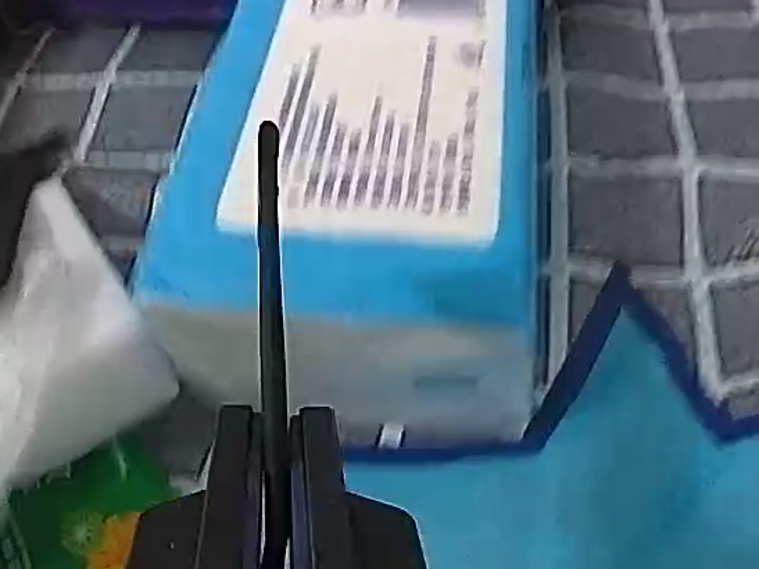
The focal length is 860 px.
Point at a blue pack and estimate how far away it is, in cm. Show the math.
Location: (369, 158)
Edge pixels: (164, 179), (547, 175)
Size in the image = sqrt((547 - 164)^2 + (179 - 175)^2) = 383 px
Actual size ≈ 9.2 cm
Depth = focal length * actual size / size in the image = 860 * 9.2 / 383 = 20.7 cm
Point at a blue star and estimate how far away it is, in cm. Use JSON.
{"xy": [605, 505], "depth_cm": 18.6}
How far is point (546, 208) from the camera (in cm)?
24.8
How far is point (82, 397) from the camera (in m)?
0.20
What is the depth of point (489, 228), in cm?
18.1
